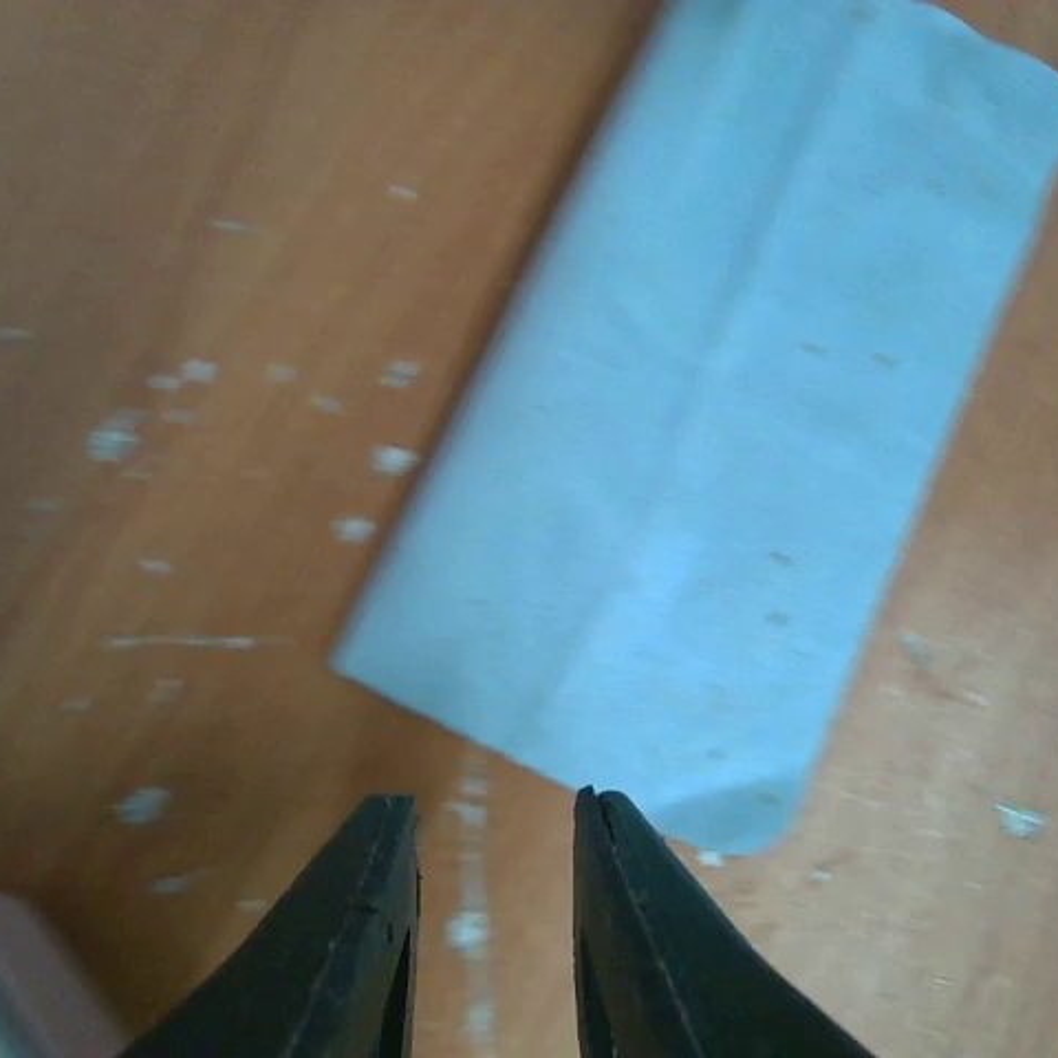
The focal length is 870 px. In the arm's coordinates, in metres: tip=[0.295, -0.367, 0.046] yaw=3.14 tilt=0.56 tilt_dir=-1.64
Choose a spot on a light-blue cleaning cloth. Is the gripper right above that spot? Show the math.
Light-blue cleaning cloth: at (627, 594)
Spot straight below the gripper: (482, 793)
Offset right in the image ≈ 0.022 m
Offset up in the image ≈ 0.030 m
Image right, in the arm's axes = (cos(yaw), sin(yaw)) = (cos(3.14), sin(3.14)) = (-1.000, 0.002)
Image up, in the arm's axes = (-sin(yaw), cos(yaw)) = (-0.002, -1.000)
Move = offset right * image right + offset up * image up = 0.022 * (-1.000, 0.002) + 0.030 * (-0.002, -1.000) = (-0.022, -0.030) m
Target = tip + move = (0.295, -0.367) + (-0.022, -0.030) = (0.273, -0.397) m
Distance to move = sqrt((-0.022)^2 + (-0.030)^2) = 0.037 m
Lined up (within 0.02 m)? 0.037 >= 0.02, so no
